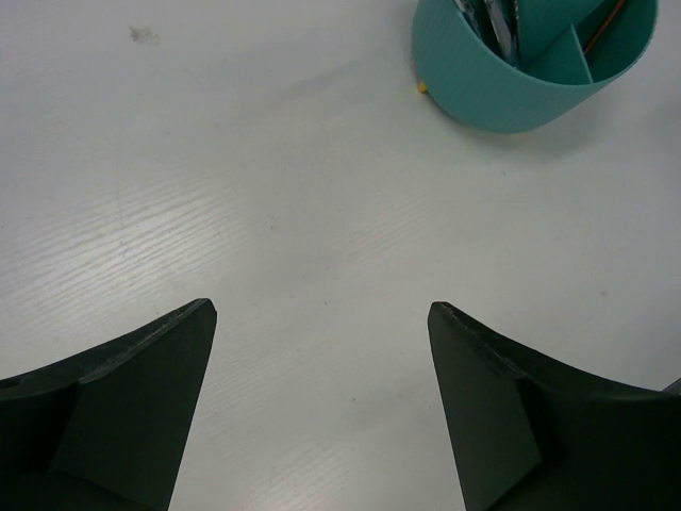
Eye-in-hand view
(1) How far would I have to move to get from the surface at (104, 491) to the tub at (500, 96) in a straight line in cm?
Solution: roughly 29.3 cm
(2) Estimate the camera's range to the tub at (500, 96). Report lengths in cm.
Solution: Close to 27.5 cm.
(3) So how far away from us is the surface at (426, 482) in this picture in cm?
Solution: Around 30.2 cm.
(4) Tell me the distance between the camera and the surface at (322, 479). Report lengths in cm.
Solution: Looks like 29.1 cm.
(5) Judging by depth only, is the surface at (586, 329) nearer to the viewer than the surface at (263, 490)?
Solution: No
